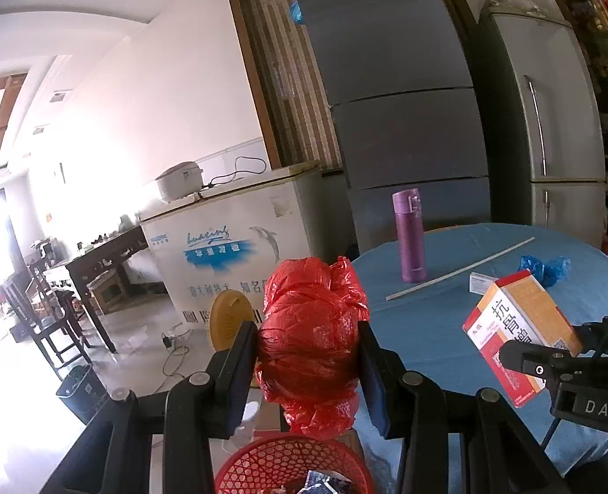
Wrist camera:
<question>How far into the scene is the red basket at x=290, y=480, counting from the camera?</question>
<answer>The estimated depth of the red basket at x=290, y=480 from the camera is 1.1 feet.</answer>
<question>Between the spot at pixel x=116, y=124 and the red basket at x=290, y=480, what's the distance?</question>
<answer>The distance from the spot at pixel x=116, y=124 to the red basket at x=290, y=480 is 10.0 feet.</answer>
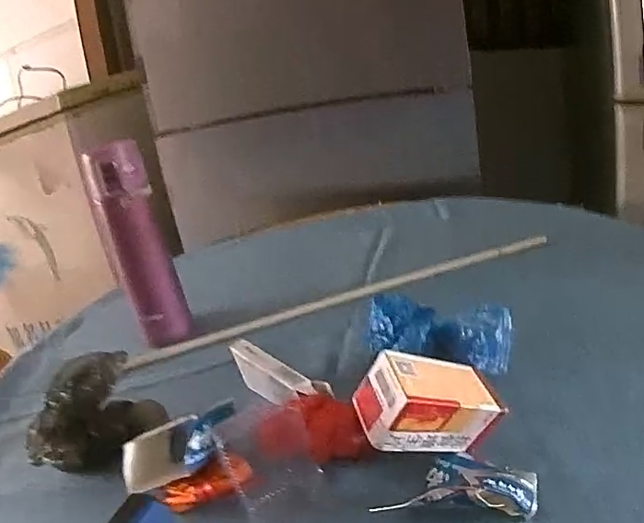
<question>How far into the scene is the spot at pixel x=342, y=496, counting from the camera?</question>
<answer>The estimated depth of the spot at pixel x=342, y=496 from the camera is 1.2 feet.</answer>
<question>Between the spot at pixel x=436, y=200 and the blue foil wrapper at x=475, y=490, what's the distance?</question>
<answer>The distance from the spot at pixel x=436, y=200 to the blue foil wrapper at x=475, y=490 is 1.9 feet.</answer>
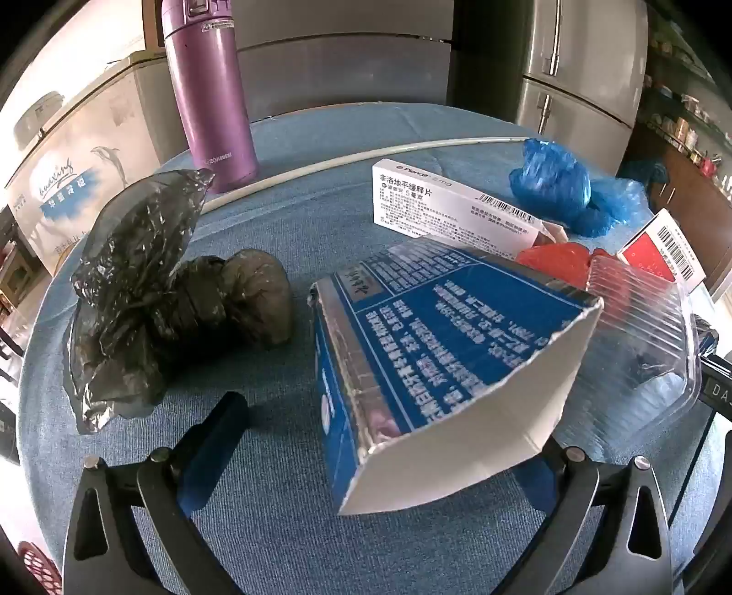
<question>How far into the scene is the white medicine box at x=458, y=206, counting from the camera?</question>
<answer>The estimated depth of the white medicine box at x=458, y=206 from the camera is 0.4 feet.</answer>
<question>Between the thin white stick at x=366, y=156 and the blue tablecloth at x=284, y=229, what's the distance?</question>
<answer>The distance from the thin white stick at x=366, y=156 to the blue tablecloth at x=284, y=229 is 0.4 feet.</answer>
